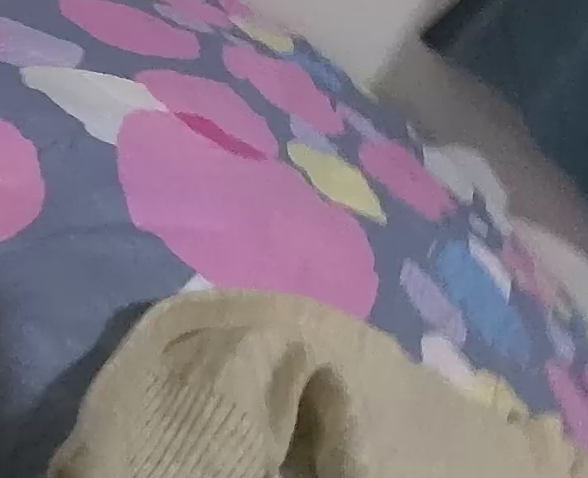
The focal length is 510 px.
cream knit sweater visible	1
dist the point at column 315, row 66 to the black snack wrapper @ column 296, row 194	Not in frame
